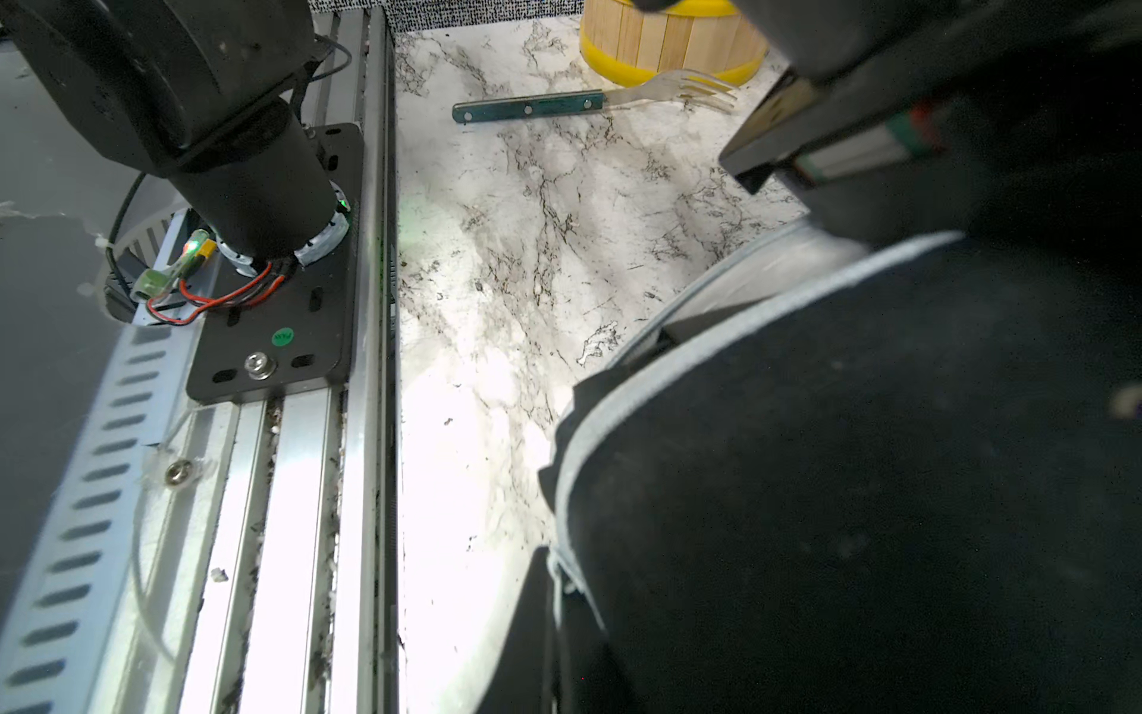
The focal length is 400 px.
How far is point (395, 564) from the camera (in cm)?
16.3
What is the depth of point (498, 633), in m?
0.15
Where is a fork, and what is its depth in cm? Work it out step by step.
Position in the image: (703, 90)
Opposite edges: (491, 99), (731, 89)
Size in pixels = √((731 - 491)² + (99 - 89)²) = 240 px
Actual size ≈ 20.7 cm
Depth = focal length × actual size / size in pixels = 400 × 20.7 / 240 = 34.5 cm
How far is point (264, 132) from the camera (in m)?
0.18
